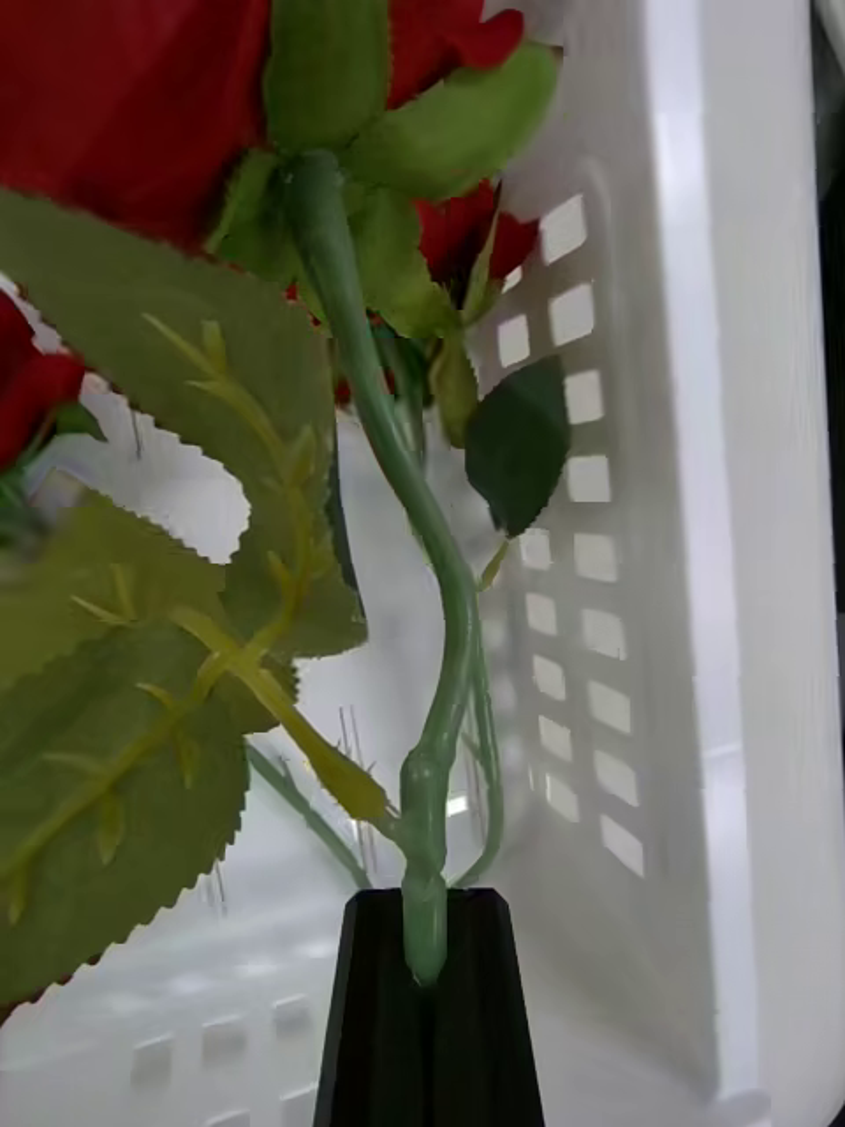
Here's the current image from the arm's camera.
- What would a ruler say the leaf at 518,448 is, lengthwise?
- about 4.8 cm
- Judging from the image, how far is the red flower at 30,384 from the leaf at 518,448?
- about 15.3 cm
